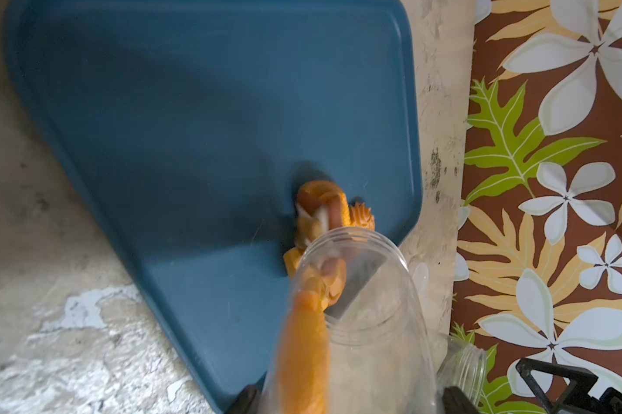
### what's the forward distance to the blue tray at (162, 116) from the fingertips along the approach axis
~0.083 m

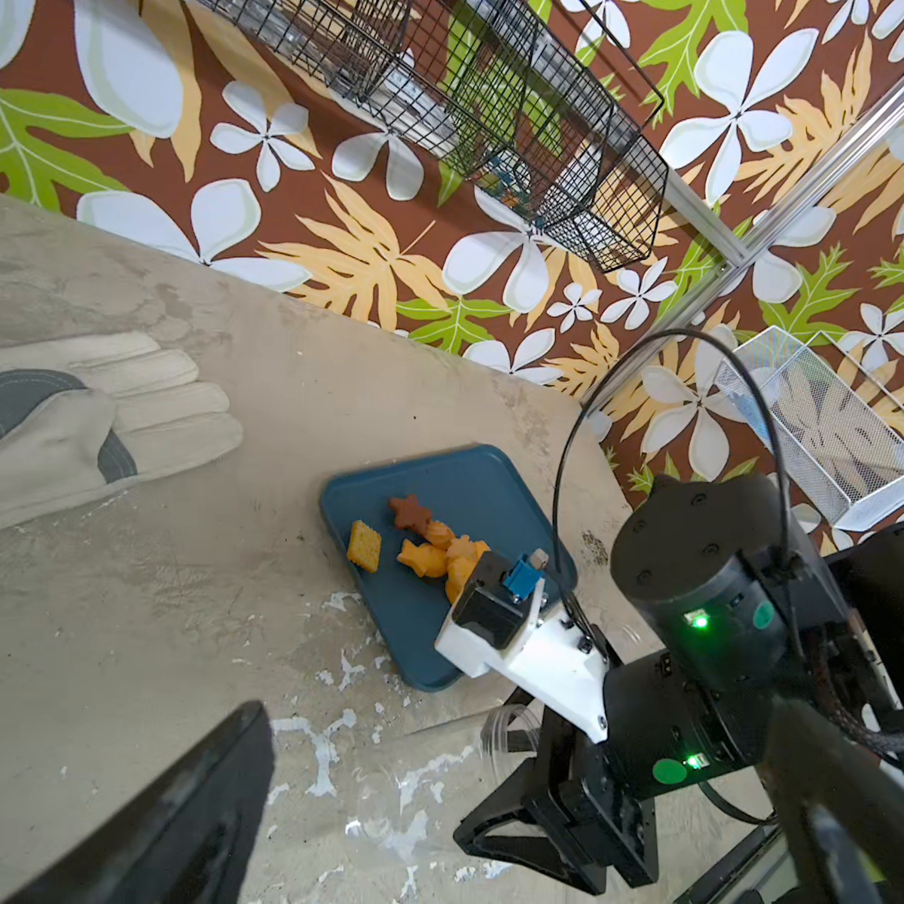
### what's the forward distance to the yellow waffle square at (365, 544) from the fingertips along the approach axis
~0.327 m

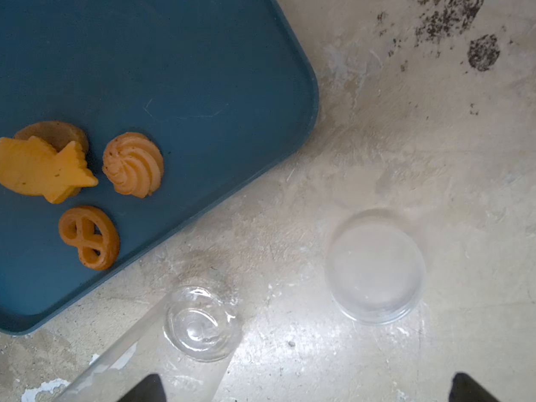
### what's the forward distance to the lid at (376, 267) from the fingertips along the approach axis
~0.103 m

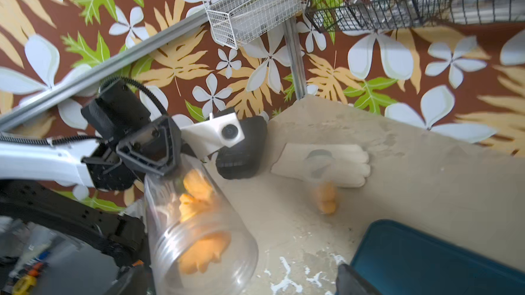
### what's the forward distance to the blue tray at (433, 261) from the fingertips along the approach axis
~0.161 m

